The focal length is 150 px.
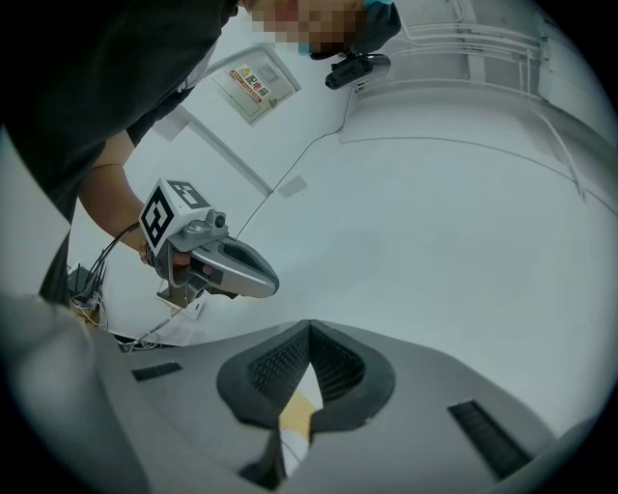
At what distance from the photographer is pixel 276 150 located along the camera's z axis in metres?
0.873

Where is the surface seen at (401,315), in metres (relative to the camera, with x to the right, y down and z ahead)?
(0.295, 0.222, 0.407)

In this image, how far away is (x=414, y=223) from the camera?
0.508 metres

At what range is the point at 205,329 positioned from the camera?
2.867 ft

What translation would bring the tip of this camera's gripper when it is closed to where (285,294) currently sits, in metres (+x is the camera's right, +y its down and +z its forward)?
(-0.114, 0.175, 0.566)

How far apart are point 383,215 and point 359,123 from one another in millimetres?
1080

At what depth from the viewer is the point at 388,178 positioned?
65.8 centimetres

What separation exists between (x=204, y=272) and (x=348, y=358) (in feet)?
0.556

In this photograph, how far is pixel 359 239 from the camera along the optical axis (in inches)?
23.95

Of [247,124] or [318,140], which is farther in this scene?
[318,140]

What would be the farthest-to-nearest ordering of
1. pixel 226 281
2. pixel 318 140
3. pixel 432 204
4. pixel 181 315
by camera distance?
pixel 318 140 > pixel 181 315 > pixel 432 204 > pixel 226 281

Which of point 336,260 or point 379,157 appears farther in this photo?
point 379,157

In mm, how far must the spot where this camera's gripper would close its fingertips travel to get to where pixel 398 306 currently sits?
459

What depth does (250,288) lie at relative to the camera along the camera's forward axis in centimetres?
16.0

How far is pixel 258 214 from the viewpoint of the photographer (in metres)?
1.010

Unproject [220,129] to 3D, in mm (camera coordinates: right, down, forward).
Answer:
(-499, -652, 603)

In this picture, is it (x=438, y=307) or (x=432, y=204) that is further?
(x=432, y=204)

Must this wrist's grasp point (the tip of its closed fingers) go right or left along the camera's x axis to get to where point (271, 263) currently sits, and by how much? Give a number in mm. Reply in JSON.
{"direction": "left", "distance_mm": 215}

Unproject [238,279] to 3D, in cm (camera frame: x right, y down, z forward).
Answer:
(-8.2, 3.6, 15.3)

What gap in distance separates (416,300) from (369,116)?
60.52 inches

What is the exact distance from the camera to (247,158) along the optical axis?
77.1 centimetres

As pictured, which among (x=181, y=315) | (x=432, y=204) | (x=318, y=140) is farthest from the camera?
(x=318, y=140)

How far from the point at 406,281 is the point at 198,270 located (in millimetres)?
557

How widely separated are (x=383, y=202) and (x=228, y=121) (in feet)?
3.123

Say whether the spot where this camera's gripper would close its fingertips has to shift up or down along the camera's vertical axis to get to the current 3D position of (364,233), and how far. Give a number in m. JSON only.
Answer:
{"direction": "up", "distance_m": 0.110}

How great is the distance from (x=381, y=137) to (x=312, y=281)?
1053 mm

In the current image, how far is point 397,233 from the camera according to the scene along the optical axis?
1.744 feet
